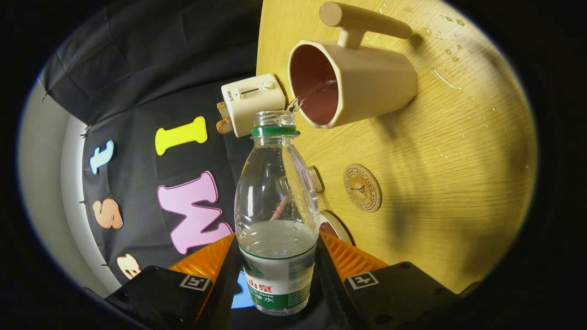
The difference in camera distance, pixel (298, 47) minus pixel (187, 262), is three centimetres.
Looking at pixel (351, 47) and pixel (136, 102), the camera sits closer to pixel (351, 47).
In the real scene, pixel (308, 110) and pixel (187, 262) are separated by eighteen centimetres, point to point.
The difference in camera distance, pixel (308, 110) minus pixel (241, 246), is six centimetres.
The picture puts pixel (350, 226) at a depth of forty centimetres.
